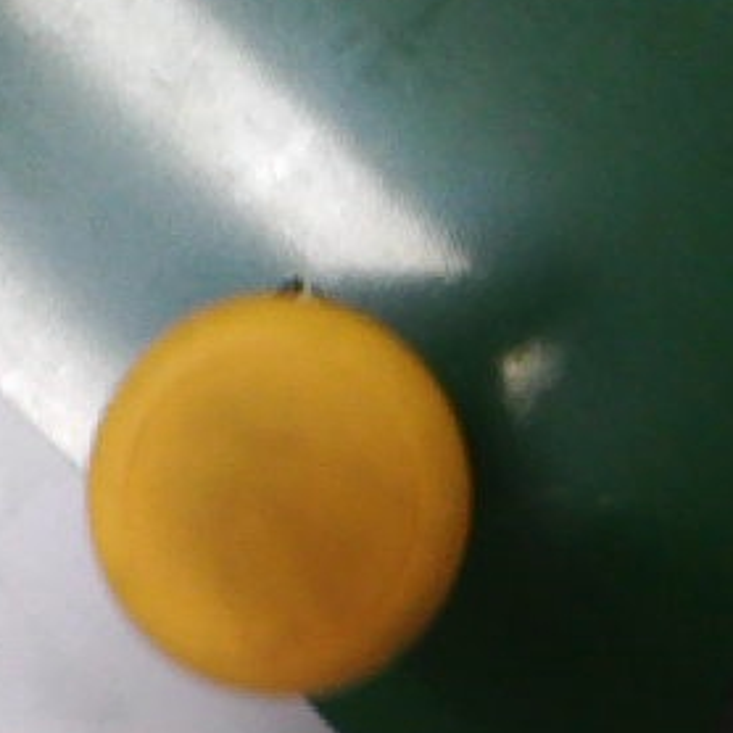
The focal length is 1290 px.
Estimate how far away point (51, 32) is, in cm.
19.9
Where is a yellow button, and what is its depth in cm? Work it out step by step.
Position in the image: (280, 468)
Endpoints: (144, 356), (420, 632)
Span in pixels = √((420 − 144)² + (632 − 356)²) = 390 px
True span ≈ 4.2 cm
Distance from the camera = focal length × true span ÷ span in pixels = 1290 × 4.2 ÷ 390 = 13.9 cm
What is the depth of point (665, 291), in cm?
19.1
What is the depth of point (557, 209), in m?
0.19
